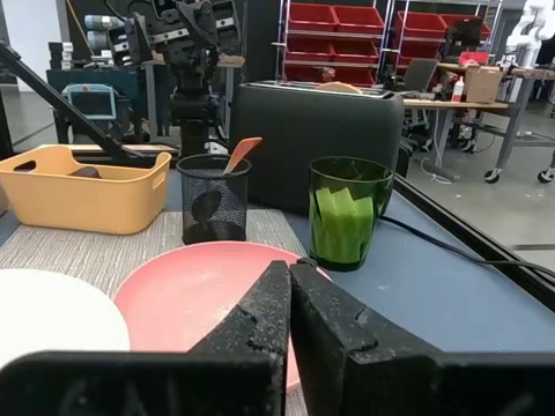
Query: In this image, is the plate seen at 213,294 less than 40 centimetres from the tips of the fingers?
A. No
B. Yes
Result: B.
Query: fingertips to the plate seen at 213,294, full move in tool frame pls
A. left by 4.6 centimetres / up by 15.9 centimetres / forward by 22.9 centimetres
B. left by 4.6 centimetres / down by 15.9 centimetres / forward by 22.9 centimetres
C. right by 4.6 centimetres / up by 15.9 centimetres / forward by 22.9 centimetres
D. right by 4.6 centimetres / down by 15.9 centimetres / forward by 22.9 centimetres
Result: B.
